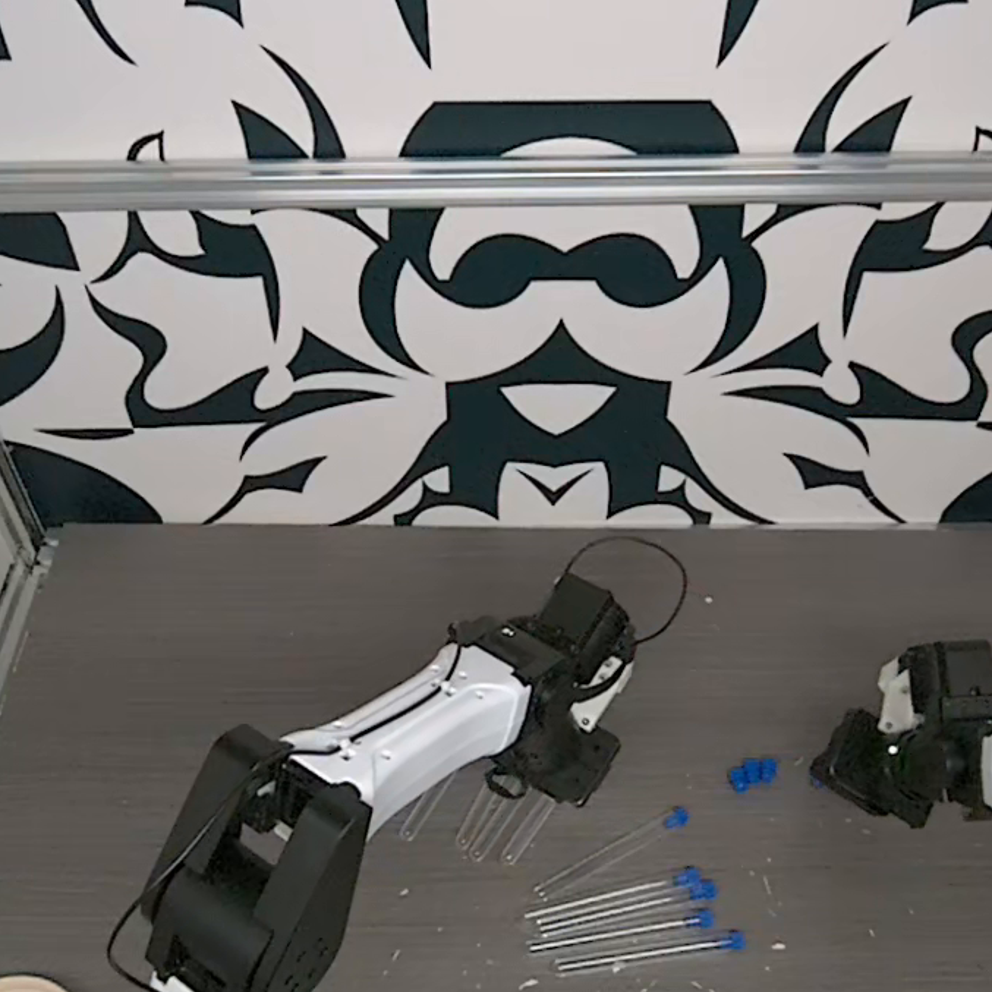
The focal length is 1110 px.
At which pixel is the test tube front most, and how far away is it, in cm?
(731, 942), 92.3 cm
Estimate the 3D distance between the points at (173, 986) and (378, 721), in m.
0.18
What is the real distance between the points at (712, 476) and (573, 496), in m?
0.16
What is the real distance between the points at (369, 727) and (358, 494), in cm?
68.1
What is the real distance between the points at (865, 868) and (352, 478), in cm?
67.2
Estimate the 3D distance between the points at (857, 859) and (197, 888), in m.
0.65
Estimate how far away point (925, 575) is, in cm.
127.1
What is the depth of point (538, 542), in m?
1.26
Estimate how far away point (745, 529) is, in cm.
128.8
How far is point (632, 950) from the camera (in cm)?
90.8
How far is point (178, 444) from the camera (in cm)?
119.7
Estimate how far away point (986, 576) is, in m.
1.24
